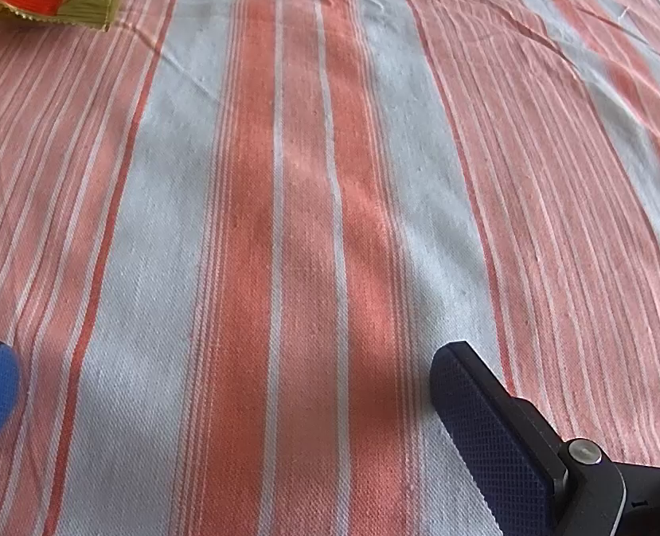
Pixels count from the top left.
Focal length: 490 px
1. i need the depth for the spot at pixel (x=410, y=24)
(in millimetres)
The depth is 203 mm.
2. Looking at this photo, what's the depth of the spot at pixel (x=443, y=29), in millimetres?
Maybe 205 mm.
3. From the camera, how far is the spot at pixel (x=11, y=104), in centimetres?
That's 14.3 cm.
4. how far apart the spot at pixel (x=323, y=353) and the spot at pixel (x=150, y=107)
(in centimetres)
Approximately 10.1 cm.
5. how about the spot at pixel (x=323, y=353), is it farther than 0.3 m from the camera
no
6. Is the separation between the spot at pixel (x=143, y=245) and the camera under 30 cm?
yes
